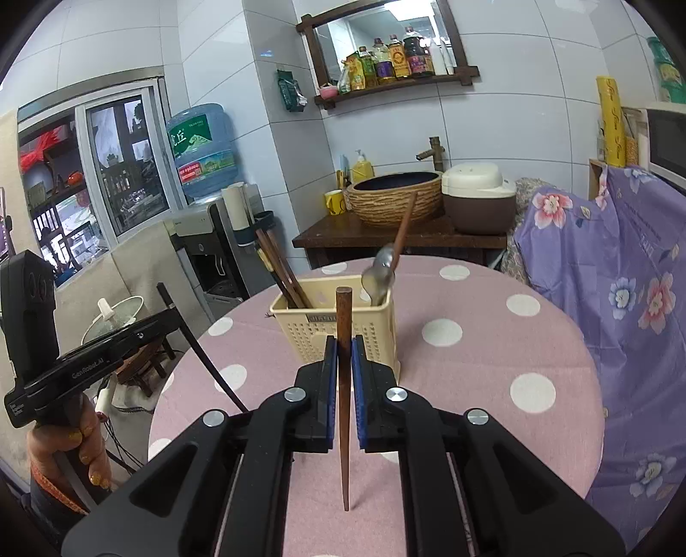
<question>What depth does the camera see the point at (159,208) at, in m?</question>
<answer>approx. 1.00 m</answer>
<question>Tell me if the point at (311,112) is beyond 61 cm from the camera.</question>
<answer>yes</answer>
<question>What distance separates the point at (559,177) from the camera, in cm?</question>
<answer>approx. 81 cm</answer>
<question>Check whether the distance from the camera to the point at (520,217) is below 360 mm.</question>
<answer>no</answer>
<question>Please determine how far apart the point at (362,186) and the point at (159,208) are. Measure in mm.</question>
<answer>approx. 960 mm</answer>
